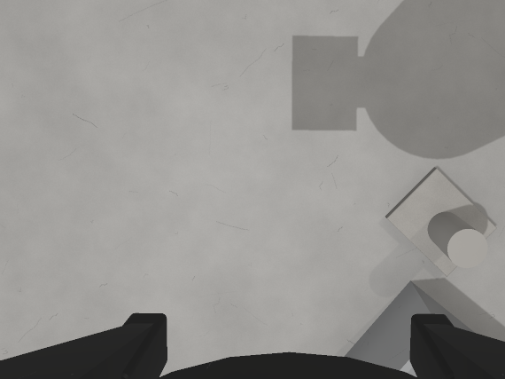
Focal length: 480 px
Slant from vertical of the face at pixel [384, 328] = 0°
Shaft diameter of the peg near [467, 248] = 1.1 in
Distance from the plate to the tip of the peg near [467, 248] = 2.0 in
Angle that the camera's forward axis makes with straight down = 12°
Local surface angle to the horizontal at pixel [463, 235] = 1°
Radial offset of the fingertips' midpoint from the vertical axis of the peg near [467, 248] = 4.8 in
